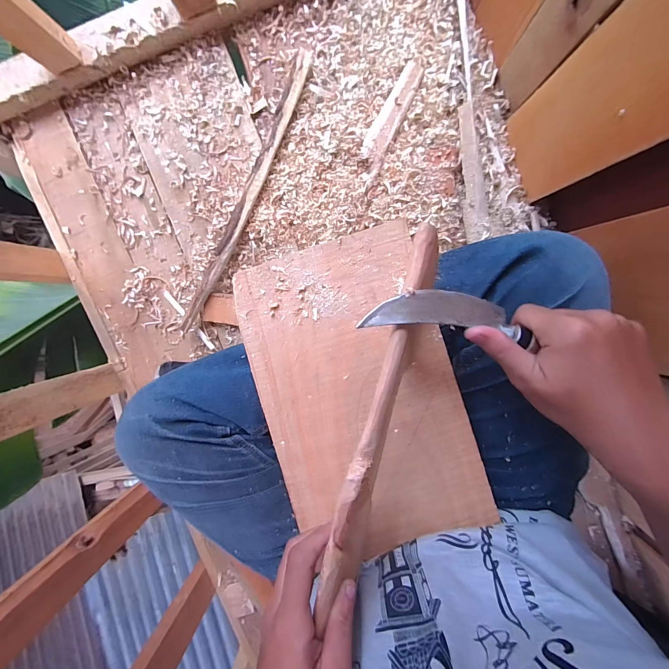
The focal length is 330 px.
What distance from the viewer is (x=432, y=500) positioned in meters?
0.342

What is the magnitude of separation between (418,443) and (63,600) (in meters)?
0.468

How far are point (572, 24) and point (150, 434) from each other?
568mm

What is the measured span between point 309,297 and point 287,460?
0.573 ft

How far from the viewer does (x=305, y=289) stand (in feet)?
1.128

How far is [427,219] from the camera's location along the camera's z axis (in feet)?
1.573

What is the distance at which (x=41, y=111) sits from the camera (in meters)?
0.486

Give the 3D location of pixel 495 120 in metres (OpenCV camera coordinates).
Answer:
(0.222, -0.294, 0.452)

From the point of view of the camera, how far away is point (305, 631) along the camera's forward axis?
0.218m

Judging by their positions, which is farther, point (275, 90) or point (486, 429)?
point (275, 90)

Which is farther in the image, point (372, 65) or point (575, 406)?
point (372, 65)

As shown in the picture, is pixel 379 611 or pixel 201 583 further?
pixel 201 583

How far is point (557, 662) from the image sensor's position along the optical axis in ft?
0.677

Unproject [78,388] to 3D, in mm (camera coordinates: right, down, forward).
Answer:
(-382, 81, 490)

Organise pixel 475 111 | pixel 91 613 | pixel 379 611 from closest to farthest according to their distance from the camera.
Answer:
1. pixel 379 611
2. pixel 475 111
3. pixel 91 613

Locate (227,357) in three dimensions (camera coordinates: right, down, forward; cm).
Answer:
(-12.8, 2.7, 39.3)

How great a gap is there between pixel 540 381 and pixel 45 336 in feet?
3.342

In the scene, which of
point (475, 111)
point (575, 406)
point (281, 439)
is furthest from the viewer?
point (475, 111)

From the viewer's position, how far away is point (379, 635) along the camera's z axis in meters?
0.243

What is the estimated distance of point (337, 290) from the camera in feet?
1.128

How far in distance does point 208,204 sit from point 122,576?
1924 millimetres

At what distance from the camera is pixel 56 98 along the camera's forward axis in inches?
18.90

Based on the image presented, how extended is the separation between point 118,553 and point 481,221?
2068 mm
